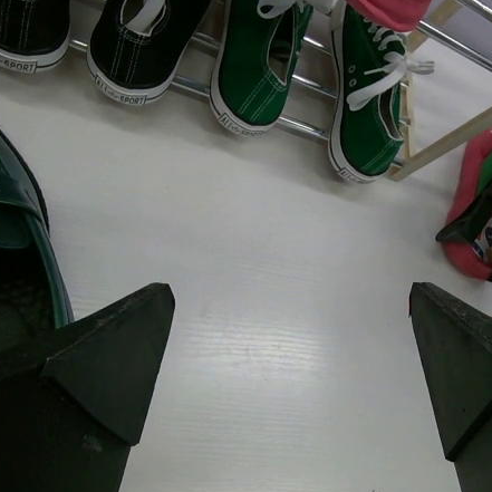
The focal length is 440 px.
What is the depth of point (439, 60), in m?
0.641
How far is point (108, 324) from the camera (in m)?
0.104
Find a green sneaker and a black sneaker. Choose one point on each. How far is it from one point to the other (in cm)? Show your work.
Green sneaker: at (271, 3), depth ≈ 34.9 cm
Black sneaker: at (154, 11), depth ≈ 31.8 cm
Gap across the image ≈ 8.7 cm
Depth gap = 34.9 - 31.8 = 3.1 cm
Straight-line distance = √(gap across the image² + depth gap²) = √(8.7² + 3.1²) = 9.2 cm
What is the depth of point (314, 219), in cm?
45.0
